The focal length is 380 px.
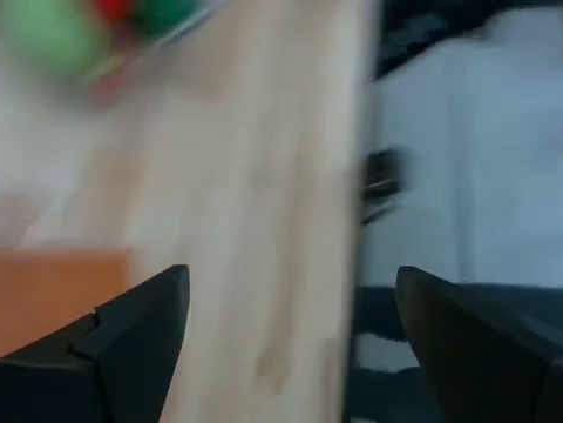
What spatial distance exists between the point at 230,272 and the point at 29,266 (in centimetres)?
14.2

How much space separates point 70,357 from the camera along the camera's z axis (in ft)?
0.18

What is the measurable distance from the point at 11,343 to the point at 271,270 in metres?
0.19

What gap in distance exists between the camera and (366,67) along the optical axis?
18.39 inches

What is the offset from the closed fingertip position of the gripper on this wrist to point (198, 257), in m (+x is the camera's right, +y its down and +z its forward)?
(-0.069, 0.016, 0.185)

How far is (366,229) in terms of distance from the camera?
1.330 ft

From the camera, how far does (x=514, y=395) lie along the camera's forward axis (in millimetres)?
66

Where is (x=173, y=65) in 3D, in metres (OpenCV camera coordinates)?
(-0.092, -0.124, 0.317)

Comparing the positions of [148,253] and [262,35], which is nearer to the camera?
[148,253]

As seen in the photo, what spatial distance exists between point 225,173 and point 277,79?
0.12 m

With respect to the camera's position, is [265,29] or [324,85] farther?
[324,85]

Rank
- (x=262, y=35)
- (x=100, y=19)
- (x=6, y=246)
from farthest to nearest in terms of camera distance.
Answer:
(x=262, y=35) > (x=100, y=19) > (x=6, y=246)

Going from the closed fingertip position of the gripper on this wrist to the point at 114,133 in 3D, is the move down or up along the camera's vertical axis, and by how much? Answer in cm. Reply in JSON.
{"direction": "up", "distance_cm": 7.8}

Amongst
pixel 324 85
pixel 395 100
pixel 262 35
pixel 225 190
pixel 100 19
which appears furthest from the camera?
pixel 395 100

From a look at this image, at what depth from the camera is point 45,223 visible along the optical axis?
239mm

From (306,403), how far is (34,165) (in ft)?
0.92

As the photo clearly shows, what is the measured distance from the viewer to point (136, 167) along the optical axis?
281 millimetres

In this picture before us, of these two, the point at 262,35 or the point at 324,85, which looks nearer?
the point at 262,35

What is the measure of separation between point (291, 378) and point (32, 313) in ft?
0.67

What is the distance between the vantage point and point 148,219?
27.8 centimetres

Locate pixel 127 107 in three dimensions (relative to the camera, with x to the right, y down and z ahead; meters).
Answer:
(-0.119, -0.080, 0.287)

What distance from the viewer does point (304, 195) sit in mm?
369

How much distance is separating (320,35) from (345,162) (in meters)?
0.15

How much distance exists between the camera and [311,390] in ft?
1.08

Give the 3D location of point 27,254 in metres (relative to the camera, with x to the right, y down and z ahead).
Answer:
(-0.154, 0.026, 0.220)

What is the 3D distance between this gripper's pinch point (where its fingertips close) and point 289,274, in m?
0.23

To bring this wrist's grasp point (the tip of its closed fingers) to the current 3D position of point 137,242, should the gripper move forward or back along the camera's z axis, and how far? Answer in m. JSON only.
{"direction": "forward", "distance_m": 0.160}
